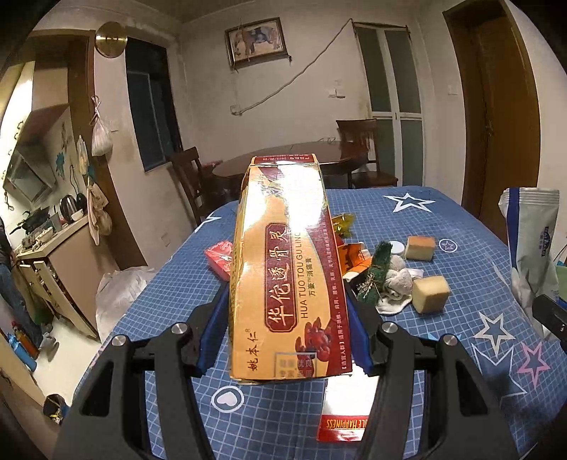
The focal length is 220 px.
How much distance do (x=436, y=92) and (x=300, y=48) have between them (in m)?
1.551

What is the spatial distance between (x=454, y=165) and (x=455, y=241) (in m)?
2.087

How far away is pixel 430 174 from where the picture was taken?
2.096 meters

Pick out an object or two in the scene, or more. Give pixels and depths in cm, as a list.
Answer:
- long yellow box (288, 268): 10.2 cm
- blue table (443, 219): 40.9 cm

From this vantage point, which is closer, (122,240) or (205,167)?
(122,240)

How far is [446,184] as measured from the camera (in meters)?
1.904

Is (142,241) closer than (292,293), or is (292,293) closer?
(292,293)

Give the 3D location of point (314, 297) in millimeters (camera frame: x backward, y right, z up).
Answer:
(-93, 13, -28)

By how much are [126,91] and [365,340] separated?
6.246ft

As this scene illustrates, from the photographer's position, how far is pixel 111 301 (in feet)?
3.217

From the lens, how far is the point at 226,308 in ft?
0.302

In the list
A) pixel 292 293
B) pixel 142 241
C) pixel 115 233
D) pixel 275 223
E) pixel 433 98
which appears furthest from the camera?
pixel 433 98

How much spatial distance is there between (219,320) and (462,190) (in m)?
2.405

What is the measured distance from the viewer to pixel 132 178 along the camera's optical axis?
122.7 centimetres

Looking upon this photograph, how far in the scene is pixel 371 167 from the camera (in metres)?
2.134

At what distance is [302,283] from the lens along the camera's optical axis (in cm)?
9.7

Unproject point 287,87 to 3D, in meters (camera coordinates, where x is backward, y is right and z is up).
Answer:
(-1.844, 0.021, 1.484)

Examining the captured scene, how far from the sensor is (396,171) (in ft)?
7.328
